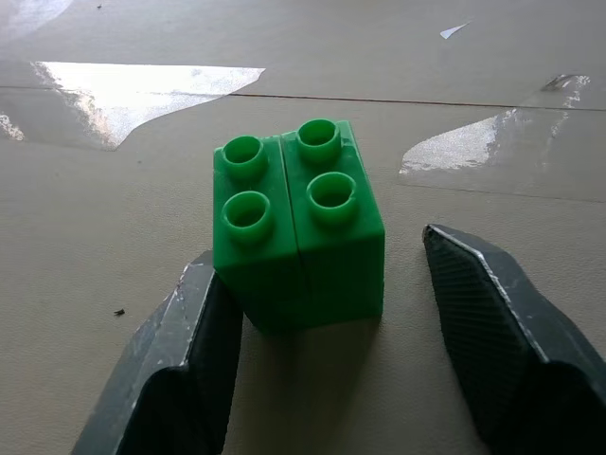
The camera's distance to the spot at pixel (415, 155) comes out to five inches.
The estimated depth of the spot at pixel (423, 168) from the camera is five inches.
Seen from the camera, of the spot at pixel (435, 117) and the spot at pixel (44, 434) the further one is the spot at pixel (435, 117).
